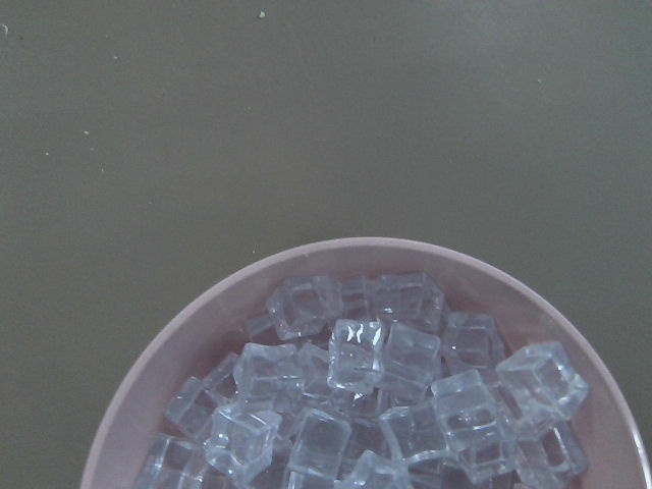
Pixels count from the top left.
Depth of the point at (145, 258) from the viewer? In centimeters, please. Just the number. 26.8
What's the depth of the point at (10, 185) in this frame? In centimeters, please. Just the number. 27.0
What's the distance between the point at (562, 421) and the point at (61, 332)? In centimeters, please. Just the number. 25.2
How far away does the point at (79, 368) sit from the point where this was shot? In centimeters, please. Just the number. 25.7
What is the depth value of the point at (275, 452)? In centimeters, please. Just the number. 19.3
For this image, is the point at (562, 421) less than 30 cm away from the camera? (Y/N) Y.
